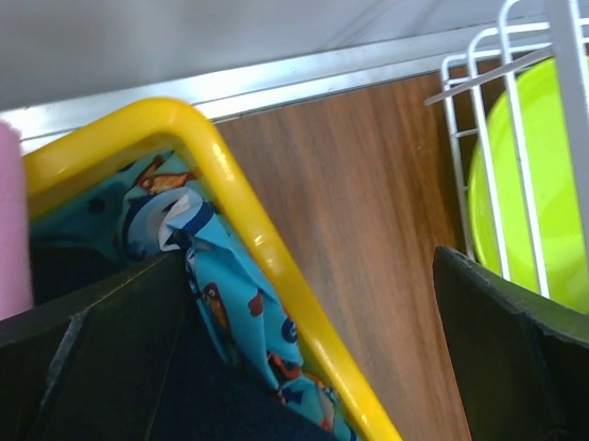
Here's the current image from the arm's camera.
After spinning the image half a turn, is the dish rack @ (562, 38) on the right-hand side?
no
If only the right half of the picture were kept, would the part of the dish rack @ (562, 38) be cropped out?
no
